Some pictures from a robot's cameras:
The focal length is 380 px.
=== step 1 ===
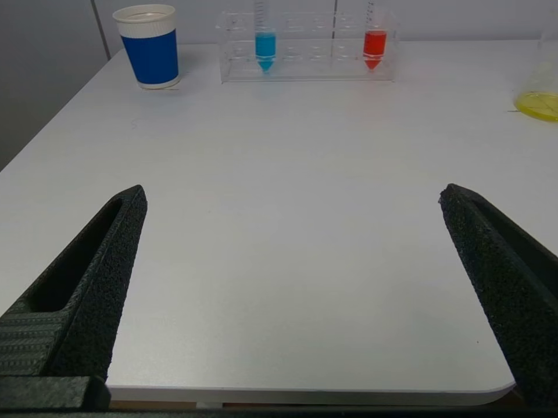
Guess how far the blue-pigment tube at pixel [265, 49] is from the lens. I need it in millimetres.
502 mm.
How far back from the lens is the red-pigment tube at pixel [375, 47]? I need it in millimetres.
495 mm.
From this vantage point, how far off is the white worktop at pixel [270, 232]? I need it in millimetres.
299 mm.
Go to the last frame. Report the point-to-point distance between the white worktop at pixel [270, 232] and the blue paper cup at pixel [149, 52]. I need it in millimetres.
321 mm.
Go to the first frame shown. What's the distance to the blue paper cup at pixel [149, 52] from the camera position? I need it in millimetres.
472 mm.
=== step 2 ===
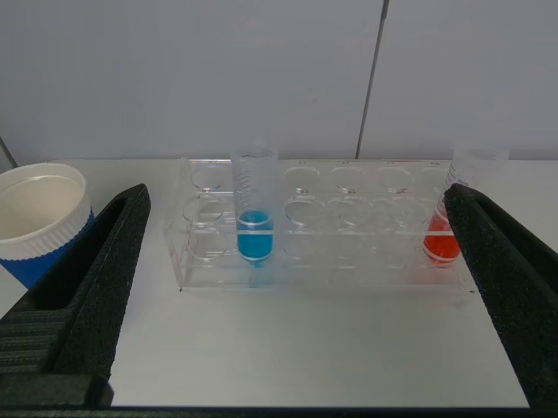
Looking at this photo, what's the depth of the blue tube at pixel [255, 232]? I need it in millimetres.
278 mm.
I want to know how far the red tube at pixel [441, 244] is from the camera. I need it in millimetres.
286 mm.
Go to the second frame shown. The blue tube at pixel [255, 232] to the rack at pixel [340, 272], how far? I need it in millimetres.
95 mm.
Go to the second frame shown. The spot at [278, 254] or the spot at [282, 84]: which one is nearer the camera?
The spot at [278, 254].
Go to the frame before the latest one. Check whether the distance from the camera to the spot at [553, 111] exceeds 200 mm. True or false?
True.
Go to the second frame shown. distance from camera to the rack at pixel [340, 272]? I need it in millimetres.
329 mm.
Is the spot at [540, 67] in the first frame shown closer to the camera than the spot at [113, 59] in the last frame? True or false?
False.
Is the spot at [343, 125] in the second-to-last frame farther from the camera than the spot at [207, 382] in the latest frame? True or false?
True.
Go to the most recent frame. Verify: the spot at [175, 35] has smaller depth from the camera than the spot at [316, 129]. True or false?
True.
